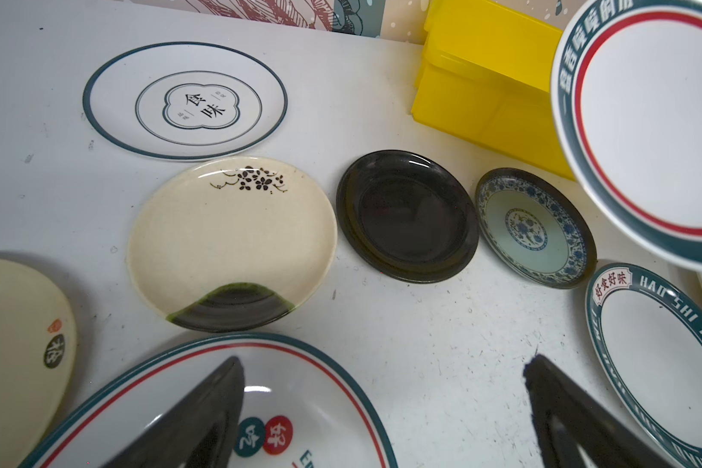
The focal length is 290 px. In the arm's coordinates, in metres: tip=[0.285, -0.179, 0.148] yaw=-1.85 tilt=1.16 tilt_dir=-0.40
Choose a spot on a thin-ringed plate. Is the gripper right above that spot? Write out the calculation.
Thin-ringed plate: at (184, 101)
Spot straight below the gripper: (329, 414)
Gap right in the image ≈ -0.184 m
Gap up in the image ≈ 0.260 m
Image right, in the arm's axes = (cos(yaw), sin(yaw)) = (cos(-1.85), sin(-1.85)) = (-0.276, -0.961)
Image up, in the arm's axes = (-sin(yaw), cos(yaw)) = (0.961, -0.276)
Move = gap right × image right + gap up × image up = -0.184 × (-0.276, -0.961) + 0.260 × (0.961, -0.276) = (0.301, 0.105) m
Goal = tip + move = (0.285, -0.179) + (0.301, 0.105) = (0.586, -0.074) m
Length of the move = √(0.301² + 0.105²) = 0.319 m
Lined up (within 0.02 m)? 0.319 ≥ 0.02, so no
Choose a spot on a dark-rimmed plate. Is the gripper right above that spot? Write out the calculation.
Dark-rimmed plate: at (669, 363)
Spot straight below the gripper: (329, 414)
Gap right in the image ≈ 0.339 m
Gap up in the image ≈ 0.042 m
Image right, in the arm's axes = (cos(yaw), sin(yaw)) = (cos(-1.85), sin(-1.85)) = (-0.276, -0.961)
Image up, in the arm's axes = (-sin(yaw), cos(yaw)) = (0.961, -0.276)
Move = gap right × image right + gap up × image up = 0.339 × (-0.276, -0.961) + 0.042 × (0.961, -0.276) = (-0.053, -0.337) m
Goal = tip + move = (0.285, -0.179) + (-0.053, -0.337) = (0.232, -0.516) m
Length of the move = √((-0.053)² + (-0.337)²) = 0.341 m
Lined up (within 0.02 m)? 0.341 ≥ 0.02, so no
